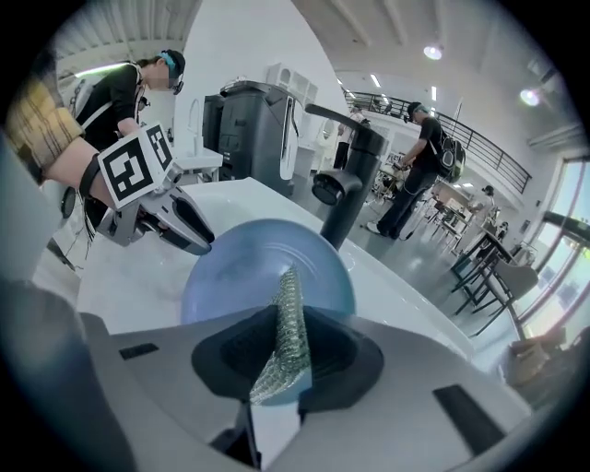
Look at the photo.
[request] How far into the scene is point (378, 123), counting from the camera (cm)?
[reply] 359.2
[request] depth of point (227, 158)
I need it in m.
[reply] 1.017
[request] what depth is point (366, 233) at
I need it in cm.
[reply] 139.2
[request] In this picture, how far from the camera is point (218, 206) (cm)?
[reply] 30.2
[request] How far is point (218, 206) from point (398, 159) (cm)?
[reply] 161.6
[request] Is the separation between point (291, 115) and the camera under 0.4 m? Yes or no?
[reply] No.
